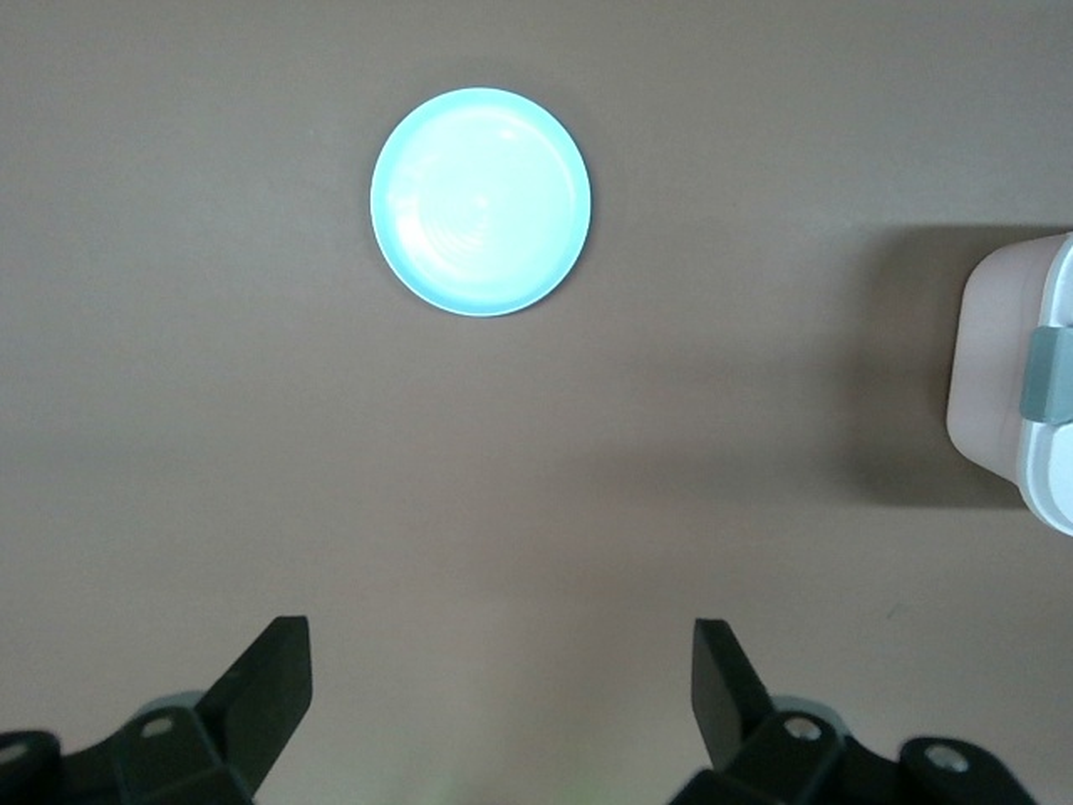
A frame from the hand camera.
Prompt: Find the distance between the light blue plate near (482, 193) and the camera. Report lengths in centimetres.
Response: The depth is 55.5 centimetres.

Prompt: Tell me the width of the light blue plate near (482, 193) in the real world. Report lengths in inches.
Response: Something like 7.2 inches.

